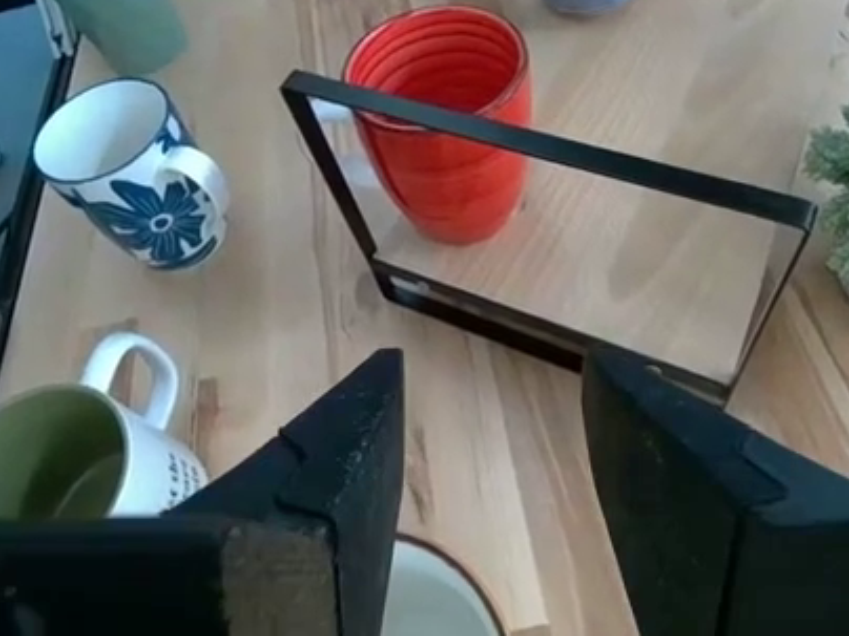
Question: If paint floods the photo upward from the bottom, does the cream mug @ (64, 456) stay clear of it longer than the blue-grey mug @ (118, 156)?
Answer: no

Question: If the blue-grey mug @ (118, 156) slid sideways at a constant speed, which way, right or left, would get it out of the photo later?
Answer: right

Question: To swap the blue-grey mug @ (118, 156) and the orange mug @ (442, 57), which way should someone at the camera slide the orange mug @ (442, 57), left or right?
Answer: left

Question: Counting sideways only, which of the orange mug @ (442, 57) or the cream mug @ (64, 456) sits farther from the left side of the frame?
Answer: the orange mug

